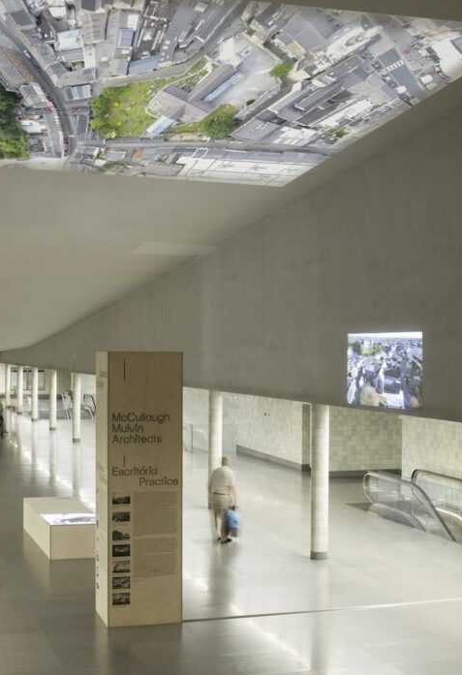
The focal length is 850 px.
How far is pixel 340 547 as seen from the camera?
17077 mm

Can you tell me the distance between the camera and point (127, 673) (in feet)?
30.8

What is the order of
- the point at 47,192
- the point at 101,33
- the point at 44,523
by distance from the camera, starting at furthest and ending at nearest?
the point at 44,523 → the point at 47,192 → the point at 101,33

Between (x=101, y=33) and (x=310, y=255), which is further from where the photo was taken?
(x=310, y=255)

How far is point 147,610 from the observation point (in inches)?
452

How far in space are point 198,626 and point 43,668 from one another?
8.08 ft

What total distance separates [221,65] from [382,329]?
15.0ft

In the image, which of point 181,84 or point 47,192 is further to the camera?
point 47,192

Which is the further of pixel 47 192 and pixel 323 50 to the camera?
pixel 47 192

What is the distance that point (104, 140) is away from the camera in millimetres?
10213

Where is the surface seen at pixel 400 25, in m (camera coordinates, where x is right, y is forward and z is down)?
(1.41, 7.04, -2.59)

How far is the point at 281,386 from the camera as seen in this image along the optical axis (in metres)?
14.5

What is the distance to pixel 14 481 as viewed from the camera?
2571cm

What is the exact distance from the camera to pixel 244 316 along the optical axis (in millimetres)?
16139

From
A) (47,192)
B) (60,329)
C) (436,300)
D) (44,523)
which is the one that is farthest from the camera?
(60,329)

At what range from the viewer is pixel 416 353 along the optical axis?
10236mm

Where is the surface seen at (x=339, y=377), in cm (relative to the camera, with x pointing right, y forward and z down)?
(160, 1251, 59)

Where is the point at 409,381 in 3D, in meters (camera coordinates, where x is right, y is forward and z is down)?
(2.18, 10.35, 0.53)

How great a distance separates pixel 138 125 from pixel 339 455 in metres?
21.9

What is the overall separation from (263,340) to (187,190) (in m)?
3.55

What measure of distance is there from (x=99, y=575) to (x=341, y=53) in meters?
7.72

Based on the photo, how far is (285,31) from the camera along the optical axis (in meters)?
7.19

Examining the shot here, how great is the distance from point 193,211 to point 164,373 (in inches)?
147
